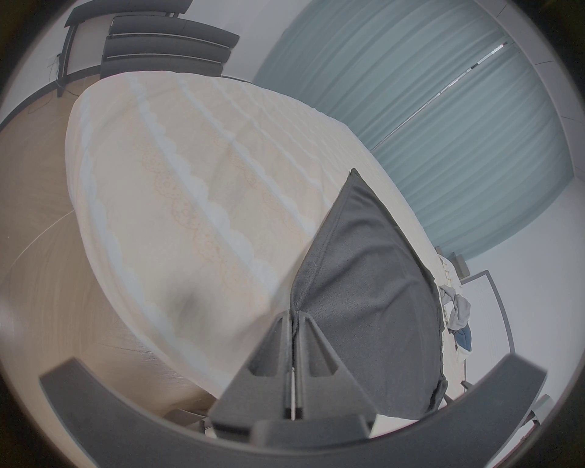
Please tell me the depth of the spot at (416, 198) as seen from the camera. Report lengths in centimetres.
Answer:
129.7 cm
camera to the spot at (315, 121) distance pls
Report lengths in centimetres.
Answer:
47.7 cm
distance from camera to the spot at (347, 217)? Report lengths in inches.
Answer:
9.0 in
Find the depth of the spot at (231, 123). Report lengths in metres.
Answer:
0.182 m
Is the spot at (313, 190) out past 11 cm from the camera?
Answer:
yes
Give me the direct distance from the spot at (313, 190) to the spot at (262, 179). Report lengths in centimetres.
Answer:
8.2 cm
